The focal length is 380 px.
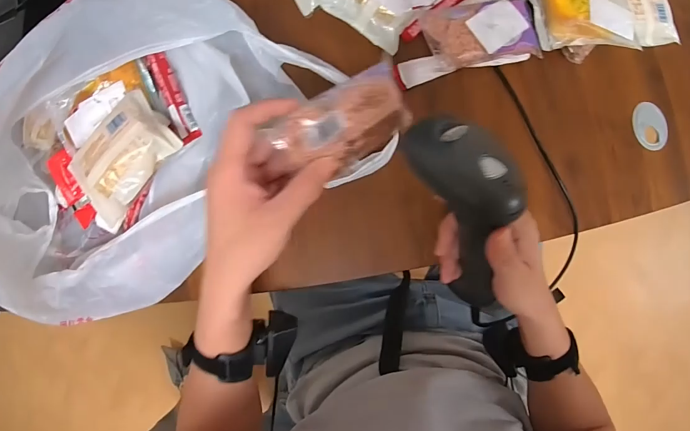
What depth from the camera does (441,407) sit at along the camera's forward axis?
0.326 metres

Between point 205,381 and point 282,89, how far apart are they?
1.025ft

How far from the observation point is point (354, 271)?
0.371 metres

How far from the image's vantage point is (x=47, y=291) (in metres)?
0.340

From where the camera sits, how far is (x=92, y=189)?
0.342 m

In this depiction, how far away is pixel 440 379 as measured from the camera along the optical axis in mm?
366

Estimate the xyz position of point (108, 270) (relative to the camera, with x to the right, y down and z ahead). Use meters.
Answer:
(-0.273, 0.066, 0.380)

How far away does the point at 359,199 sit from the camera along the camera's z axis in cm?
37.7

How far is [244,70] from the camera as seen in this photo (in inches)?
15.32

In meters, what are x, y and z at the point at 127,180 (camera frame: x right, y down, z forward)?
(-0.230, -0.036, 0.358)

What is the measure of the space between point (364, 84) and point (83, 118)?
32.5 cm

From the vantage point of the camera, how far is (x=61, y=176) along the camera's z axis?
0.375 m

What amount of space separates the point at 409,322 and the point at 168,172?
0.349 m

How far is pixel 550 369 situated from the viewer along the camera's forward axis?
323mm

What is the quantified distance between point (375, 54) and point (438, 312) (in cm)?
32.0

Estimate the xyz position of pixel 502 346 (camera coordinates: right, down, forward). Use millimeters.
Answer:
(172, 143, 375)
